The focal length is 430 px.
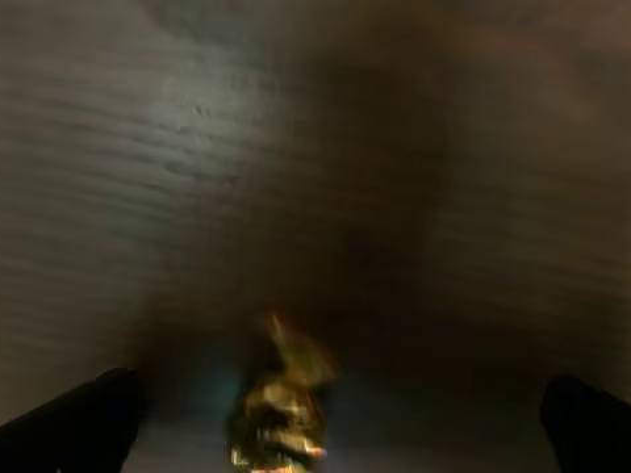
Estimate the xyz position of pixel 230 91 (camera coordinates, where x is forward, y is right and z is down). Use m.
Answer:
(0.089, -0.017, -0.030)

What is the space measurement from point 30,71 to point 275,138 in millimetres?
50

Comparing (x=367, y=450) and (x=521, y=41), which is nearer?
(x=521, y=41)

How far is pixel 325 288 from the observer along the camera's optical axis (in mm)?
98

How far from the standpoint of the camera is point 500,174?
0.296 feet

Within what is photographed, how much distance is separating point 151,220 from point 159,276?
1.3 centimetres

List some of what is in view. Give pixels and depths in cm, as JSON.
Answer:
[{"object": "bench", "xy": [125, 157], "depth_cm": 9.3}, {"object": "loose candy", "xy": [278, 407], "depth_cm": 9.5}]

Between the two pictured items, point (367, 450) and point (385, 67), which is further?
point (367, 450)

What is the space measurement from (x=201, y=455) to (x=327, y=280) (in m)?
0.056

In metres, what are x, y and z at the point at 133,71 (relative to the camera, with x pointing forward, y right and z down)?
(0.089, -0.036, -0.033)

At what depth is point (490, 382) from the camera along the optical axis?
10.2 cm

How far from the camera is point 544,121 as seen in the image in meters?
0.088

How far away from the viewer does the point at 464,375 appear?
3.99 inches

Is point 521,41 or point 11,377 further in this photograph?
point 11,377

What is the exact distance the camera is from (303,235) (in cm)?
9.5

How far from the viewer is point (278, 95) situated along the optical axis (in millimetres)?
89

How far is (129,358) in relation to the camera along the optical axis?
10.3 centimetres
